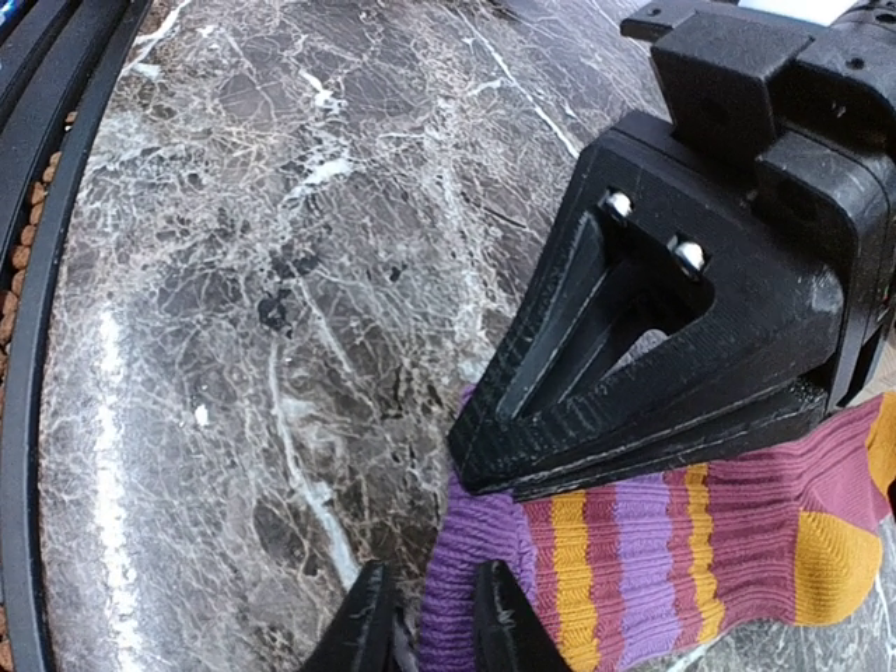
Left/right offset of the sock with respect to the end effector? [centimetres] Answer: Right 5.4 cm.
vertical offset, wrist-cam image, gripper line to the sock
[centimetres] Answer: Down 1.7 cm.
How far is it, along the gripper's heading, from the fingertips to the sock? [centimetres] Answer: 1.1 cm.
